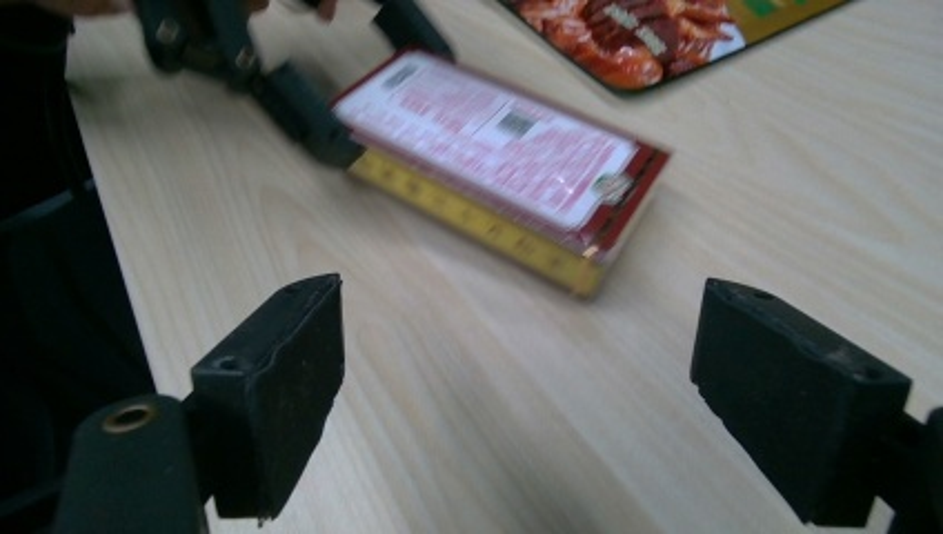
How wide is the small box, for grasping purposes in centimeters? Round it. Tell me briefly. It's about 6 centimeters across.
